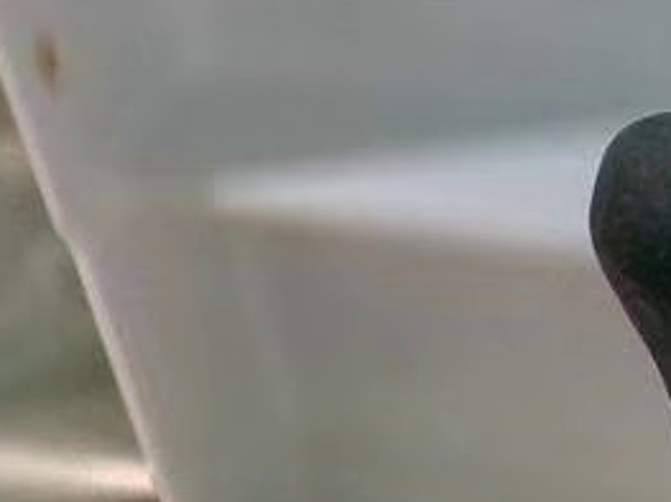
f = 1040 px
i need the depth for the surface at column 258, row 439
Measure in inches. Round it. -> The depth is 19 inches.
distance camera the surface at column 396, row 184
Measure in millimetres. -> Maybe 341 millimetres.
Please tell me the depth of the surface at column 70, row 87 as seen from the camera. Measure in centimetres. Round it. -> The surface at column 70, row 87 sits about 33 centimetres away.
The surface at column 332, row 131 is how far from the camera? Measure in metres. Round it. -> Close to 0.36 metres.
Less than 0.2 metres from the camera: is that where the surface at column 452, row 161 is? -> no
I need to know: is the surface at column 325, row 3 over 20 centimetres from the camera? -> yes
